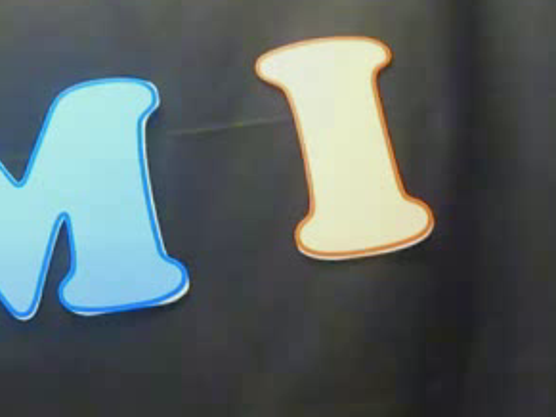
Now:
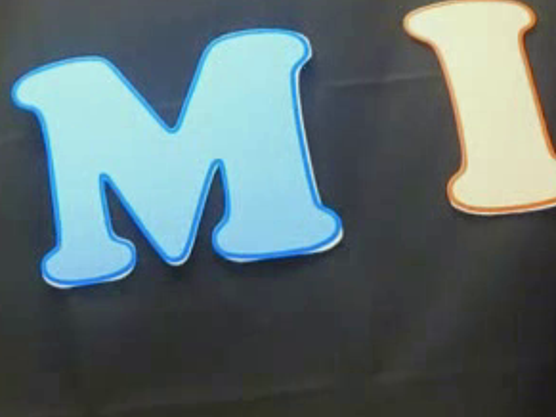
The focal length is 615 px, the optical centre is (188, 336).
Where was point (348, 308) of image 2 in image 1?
[200, 358]
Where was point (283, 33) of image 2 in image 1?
[132, 82]
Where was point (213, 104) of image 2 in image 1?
[59, 156]
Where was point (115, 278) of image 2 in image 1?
out of view
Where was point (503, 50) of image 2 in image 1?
[355, 90]
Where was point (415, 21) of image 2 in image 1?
[267, 65]
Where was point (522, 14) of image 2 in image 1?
[377, 52]
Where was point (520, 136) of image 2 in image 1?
[370, 178]
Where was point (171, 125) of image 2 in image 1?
[18, 178]
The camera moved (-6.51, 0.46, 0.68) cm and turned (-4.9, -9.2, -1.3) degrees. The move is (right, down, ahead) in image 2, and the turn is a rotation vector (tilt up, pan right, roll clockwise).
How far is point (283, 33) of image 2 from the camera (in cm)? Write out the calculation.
Same point in image 1: (132, 82)
Lens distortion: too large to triangulate
Depth ≈ 63.9 cm
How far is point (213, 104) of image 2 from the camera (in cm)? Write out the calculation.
Same point in image 1: (59, 156)
Lens distortion: too large to triangulate
Depth ≈ 66.3 cm
